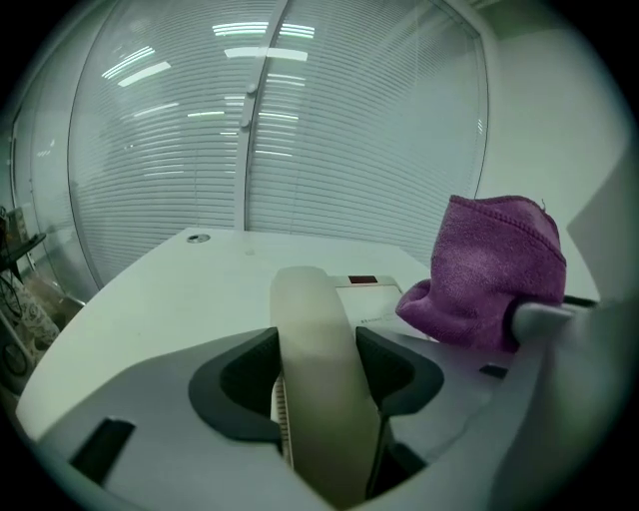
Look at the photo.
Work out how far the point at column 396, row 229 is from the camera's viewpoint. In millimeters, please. About 595 millimeters
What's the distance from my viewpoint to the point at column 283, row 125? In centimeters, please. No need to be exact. About 36 centimeters
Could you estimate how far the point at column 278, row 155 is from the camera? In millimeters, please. About 399 millimeters
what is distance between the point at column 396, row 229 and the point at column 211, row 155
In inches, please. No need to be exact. About 29 inches
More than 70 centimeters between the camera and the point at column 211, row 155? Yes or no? No
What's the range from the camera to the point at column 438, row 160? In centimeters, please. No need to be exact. About 48 centimeters
